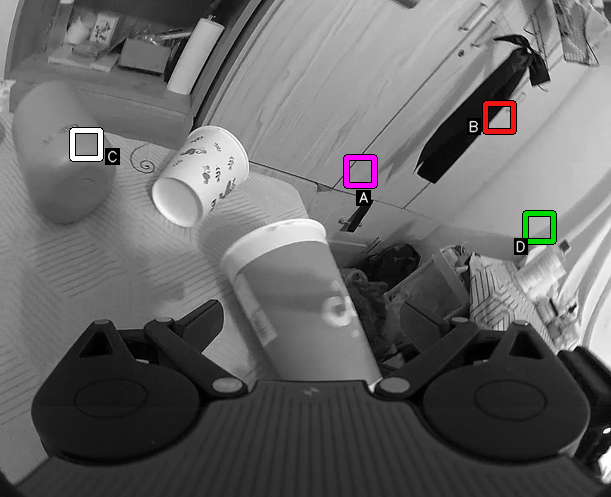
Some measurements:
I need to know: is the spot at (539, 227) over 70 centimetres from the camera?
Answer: yes
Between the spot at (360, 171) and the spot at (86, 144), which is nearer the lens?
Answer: the spot at (86, 144)
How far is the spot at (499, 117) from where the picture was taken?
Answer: 74.1 centimetres
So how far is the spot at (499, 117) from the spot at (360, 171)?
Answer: 55.2 centimetres
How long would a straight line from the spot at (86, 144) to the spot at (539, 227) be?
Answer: 131.0 centimetres
